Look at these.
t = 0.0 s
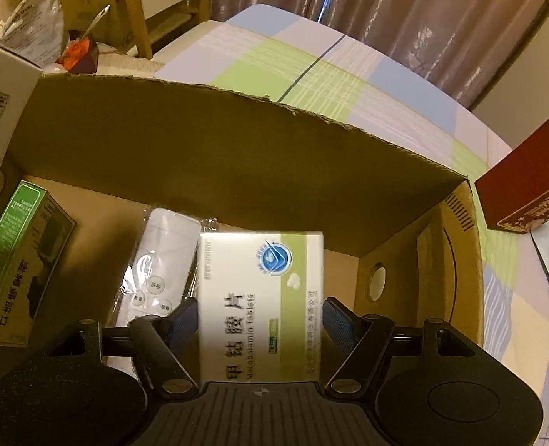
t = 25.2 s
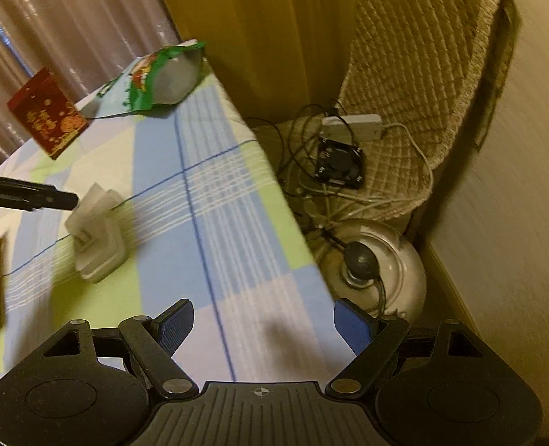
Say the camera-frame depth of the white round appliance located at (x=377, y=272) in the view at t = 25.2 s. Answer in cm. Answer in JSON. {"value_cm": 35.1}
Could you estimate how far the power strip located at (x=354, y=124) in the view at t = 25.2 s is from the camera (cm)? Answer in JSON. {"value_cm": 68.1}
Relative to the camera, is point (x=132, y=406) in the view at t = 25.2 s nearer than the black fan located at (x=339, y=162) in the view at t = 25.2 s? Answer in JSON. {"value": true}
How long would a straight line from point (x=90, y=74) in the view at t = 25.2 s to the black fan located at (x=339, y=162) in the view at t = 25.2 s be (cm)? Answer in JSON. {"value_cm": 142.3}
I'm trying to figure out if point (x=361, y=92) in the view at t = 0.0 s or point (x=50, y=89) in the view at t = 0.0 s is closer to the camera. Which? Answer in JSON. {"value": "point (x=50, y=89) in the view at t = 0.0 s"}
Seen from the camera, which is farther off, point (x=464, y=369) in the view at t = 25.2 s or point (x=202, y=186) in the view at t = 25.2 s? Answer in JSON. {"value": "point (x=202, y=186) in the view at t = 25.2 s"}
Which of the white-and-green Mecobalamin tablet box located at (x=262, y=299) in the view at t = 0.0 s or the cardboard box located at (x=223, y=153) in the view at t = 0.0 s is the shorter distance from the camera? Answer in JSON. {"value": "white-and-green Mecobalamin tablet box"}
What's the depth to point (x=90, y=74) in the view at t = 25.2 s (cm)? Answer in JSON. {"value_cm": 117.6}
